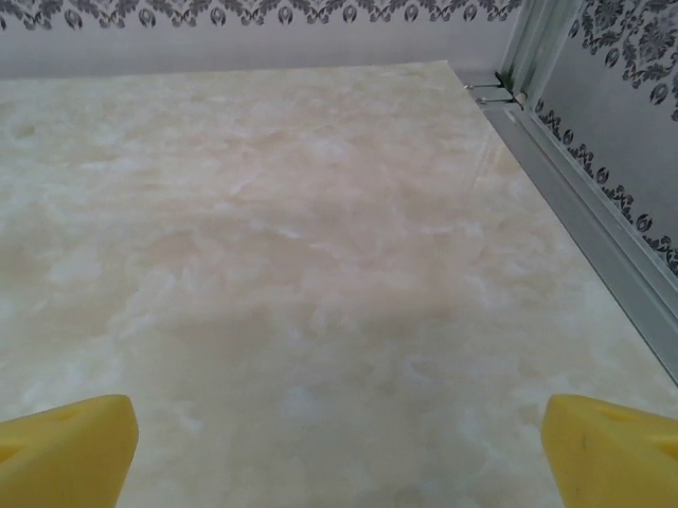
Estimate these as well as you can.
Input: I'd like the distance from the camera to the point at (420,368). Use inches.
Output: Approximately 8.1 inches.
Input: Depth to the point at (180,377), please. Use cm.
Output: Approximately 19.3 centimetres.
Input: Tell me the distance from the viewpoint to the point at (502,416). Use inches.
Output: Approximately 7.6 inches.
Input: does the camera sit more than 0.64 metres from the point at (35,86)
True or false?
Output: False.
